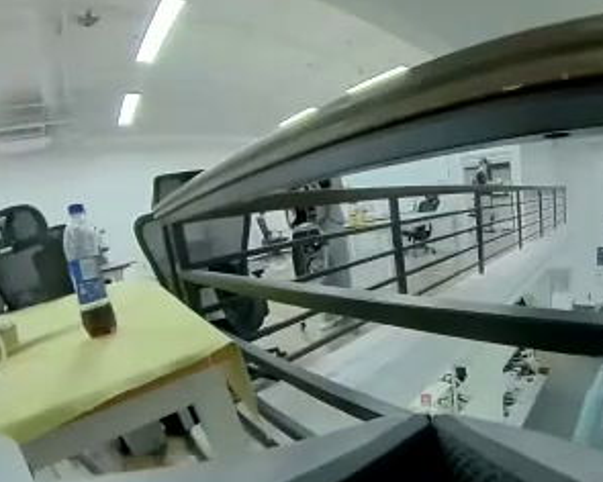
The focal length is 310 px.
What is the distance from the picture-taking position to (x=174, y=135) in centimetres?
580.1

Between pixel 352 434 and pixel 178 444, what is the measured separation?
160.3cm

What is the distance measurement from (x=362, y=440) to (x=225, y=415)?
1.270 feet

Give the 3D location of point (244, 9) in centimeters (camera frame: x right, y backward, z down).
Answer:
(-81.4, -326.9, -254.0)

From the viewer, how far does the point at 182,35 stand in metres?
3.601

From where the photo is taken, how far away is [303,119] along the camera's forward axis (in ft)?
1.325

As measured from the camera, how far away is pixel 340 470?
72mm

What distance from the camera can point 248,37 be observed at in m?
3.790

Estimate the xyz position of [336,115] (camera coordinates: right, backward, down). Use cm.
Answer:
(3.3, -34.6, -14.2)

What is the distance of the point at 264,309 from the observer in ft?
5.490

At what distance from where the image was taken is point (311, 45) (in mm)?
4018

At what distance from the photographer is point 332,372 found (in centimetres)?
149.0

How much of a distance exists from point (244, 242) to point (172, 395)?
1.191m

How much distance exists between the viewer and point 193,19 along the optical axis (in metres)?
3.345

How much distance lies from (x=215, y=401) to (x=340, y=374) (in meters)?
1.172

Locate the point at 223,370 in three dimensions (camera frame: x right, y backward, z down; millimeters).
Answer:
(-107, -401, 162)

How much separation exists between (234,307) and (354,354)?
67.6 cm
